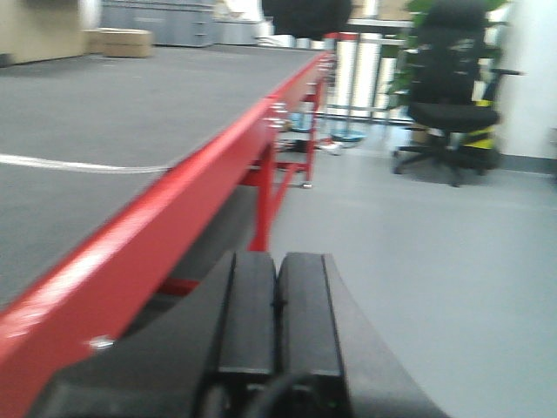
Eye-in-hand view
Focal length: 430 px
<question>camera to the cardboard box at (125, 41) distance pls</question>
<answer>~1.61 meters.</answer>
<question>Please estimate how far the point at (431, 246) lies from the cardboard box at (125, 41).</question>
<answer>~1.60 meters.</answer>
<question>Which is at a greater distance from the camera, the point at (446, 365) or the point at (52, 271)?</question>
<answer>The point at (446, 365).</answer>
